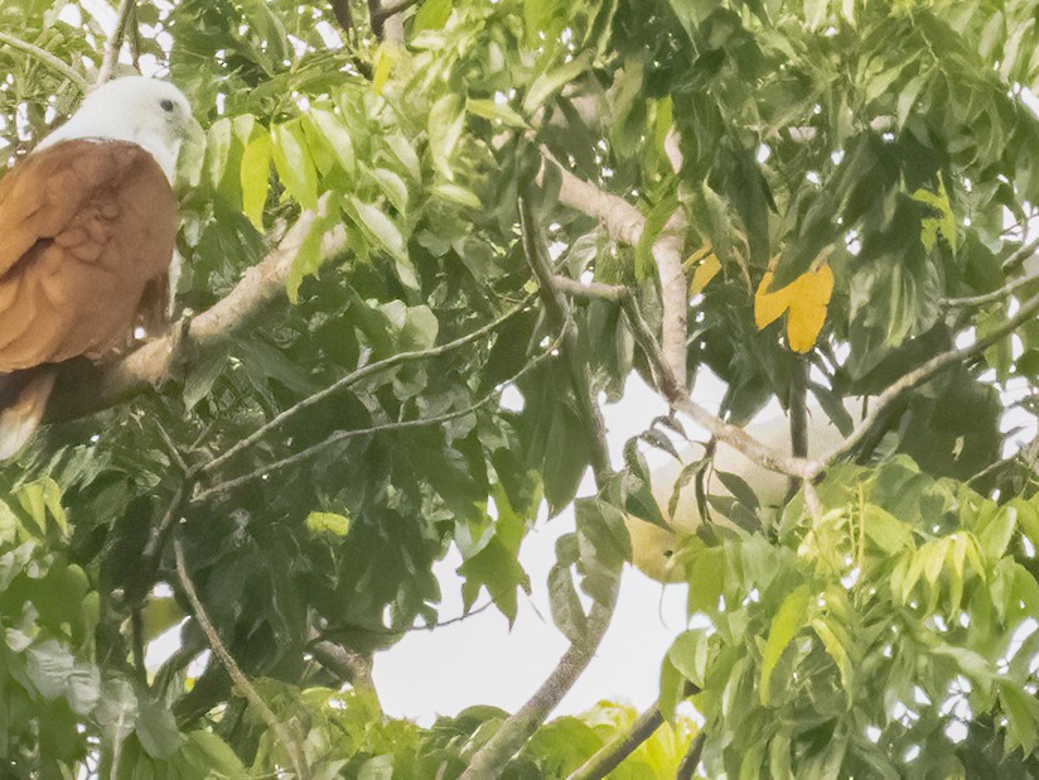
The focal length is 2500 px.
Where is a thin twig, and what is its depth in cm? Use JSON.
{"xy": [356, 379], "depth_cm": 229.8}
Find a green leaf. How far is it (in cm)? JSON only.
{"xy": [782, 636], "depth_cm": 186.4}
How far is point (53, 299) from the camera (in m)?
2.448
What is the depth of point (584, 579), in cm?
220.4
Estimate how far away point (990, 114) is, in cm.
200.6
